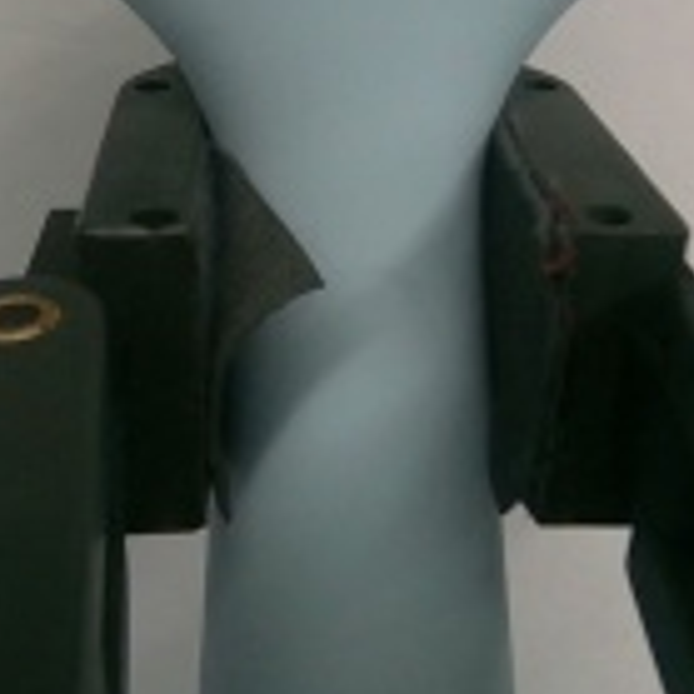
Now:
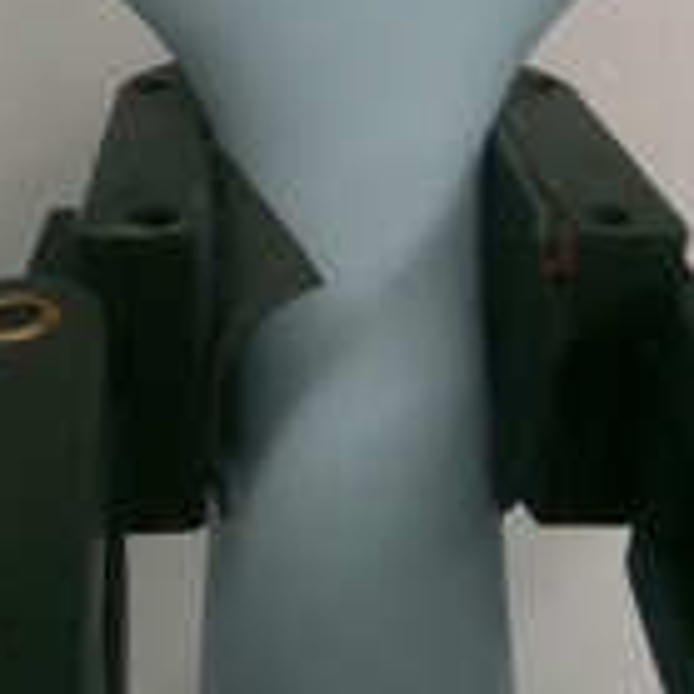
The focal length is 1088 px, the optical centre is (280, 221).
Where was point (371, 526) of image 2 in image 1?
moved
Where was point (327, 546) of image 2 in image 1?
moved
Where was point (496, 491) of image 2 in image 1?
on the gripper
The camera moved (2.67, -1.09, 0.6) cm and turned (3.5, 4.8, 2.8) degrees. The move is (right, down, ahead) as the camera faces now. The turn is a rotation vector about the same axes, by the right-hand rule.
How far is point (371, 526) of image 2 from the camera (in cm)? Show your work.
Match in image 1: it moved, so can't triangulate
Estimated depth ≈ 8.8 cm
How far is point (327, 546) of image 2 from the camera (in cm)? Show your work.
Match in image 1: it moved, so can't triangulate
Estimated depth ≈ 8.8 cm
